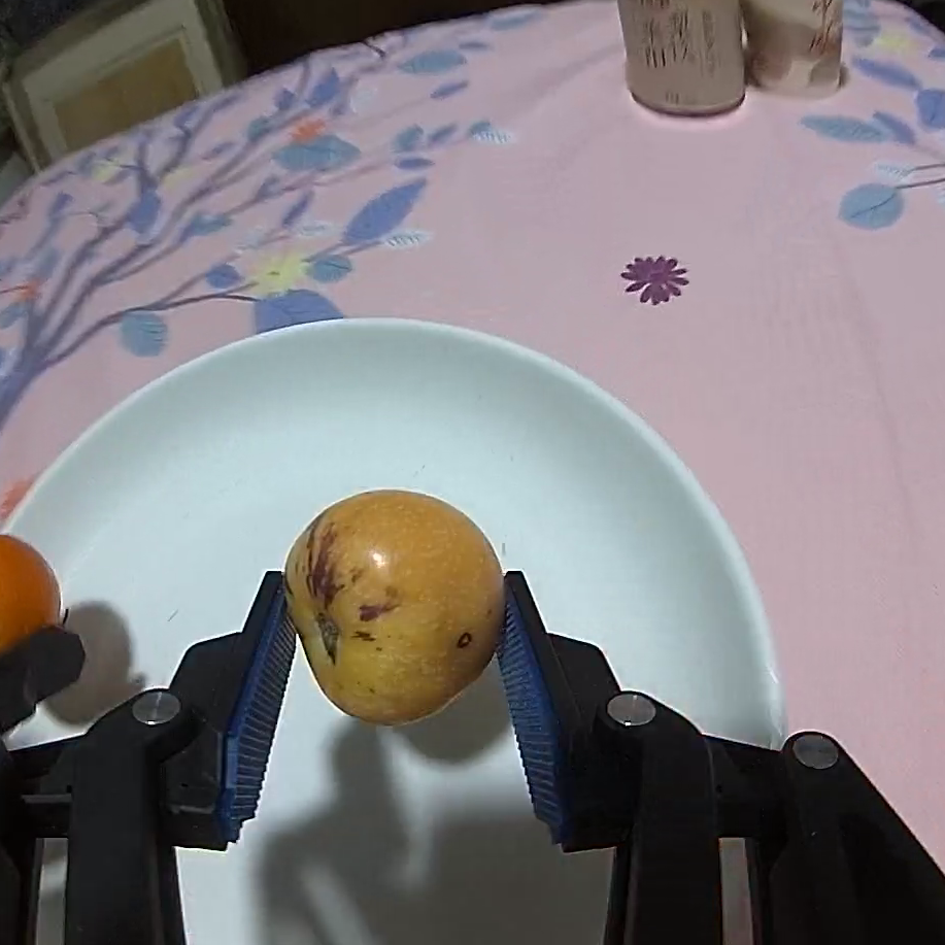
[request] Cutting a strip off one side of this photo to lose the orange at 0,589 but keep the pale yellow fruit at 390,580, which side should I cut, left or right?
[reply] Left.
[request] Is it untrue that the pale yellow fruit at 390,580 is not right of the orange at 0,589?
[reply] Yes.
